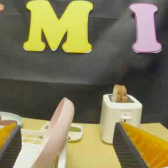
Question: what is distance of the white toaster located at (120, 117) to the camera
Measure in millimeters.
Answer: 592 millimeters

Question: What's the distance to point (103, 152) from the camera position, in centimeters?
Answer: 54.8 centimeters

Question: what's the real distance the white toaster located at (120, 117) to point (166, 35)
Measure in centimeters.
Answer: 62.1 centimeters

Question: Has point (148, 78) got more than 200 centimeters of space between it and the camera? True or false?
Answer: false

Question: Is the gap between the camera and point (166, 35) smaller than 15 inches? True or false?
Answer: false

